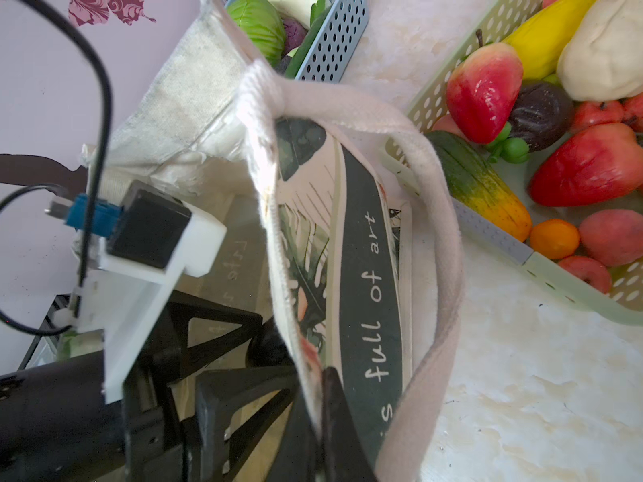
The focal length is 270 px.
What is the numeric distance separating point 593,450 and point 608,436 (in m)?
0.015

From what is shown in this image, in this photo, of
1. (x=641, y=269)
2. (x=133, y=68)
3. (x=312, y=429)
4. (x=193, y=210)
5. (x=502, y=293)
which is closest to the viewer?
(x=312, y=429)

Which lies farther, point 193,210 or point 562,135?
point 562,135

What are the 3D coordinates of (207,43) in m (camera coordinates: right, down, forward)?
(-0.050, -0.081, 0.115)

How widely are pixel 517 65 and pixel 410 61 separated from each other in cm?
17.4

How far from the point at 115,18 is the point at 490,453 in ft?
2.597

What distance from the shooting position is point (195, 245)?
126 mm

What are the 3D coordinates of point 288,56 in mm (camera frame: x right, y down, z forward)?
(-44, -232, 352)

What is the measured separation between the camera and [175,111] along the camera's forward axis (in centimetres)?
13.7

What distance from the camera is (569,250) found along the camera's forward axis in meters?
0.220

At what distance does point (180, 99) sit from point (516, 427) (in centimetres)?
32.9

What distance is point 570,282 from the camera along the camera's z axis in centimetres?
17.2

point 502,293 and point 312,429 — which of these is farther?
point 502,293

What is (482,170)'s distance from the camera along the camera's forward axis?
23.9cm

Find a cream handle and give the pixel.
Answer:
(441, 233)

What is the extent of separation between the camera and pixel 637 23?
18.1 centimetres

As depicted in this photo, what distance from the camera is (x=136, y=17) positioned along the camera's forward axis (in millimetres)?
500

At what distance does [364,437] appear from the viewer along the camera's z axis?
11.9cm
